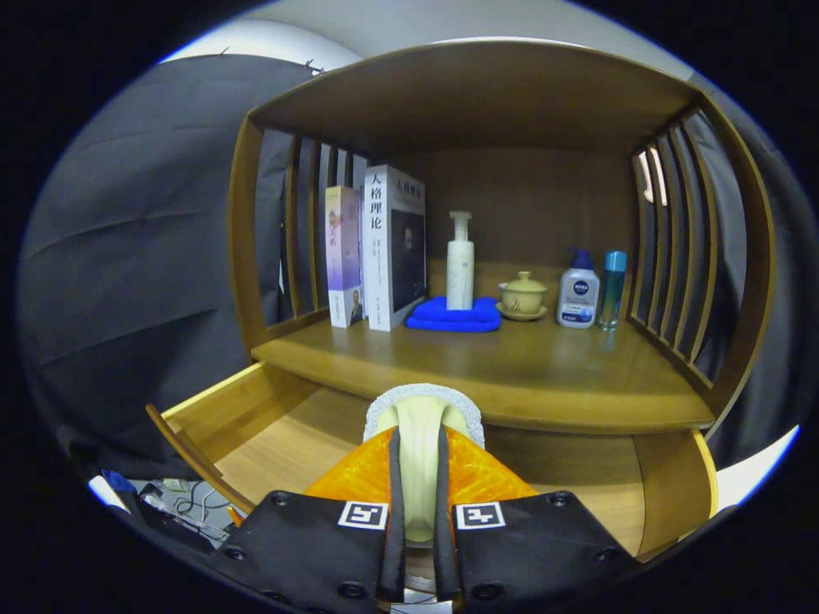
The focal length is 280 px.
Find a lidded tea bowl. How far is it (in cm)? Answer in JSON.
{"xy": [523, 296], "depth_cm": 40.6}
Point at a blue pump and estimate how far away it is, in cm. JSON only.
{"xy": [578, 298], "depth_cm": 37.4}
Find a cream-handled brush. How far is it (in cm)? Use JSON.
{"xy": [423, 426], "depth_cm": 13.1}
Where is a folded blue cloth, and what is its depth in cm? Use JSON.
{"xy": [455, 314], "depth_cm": 39.1}
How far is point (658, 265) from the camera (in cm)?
29.4
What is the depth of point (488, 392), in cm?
23.4
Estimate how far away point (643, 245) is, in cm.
35.5
